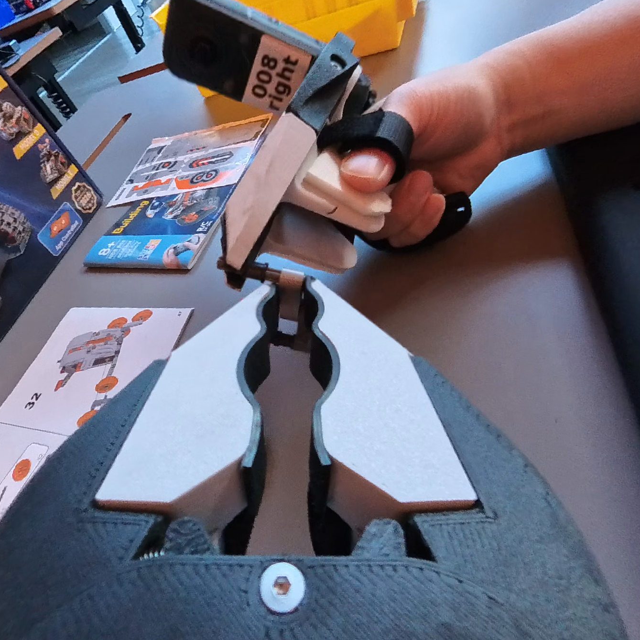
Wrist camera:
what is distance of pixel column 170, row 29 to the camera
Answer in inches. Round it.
8 inches
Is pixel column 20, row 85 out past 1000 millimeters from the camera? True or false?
True
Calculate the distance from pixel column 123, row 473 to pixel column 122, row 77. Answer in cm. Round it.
95 centimeters
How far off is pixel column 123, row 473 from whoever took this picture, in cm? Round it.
7 centimeters
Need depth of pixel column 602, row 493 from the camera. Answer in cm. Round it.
15 centimeters
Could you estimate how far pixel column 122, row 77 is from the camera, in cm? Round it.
76 centimeters
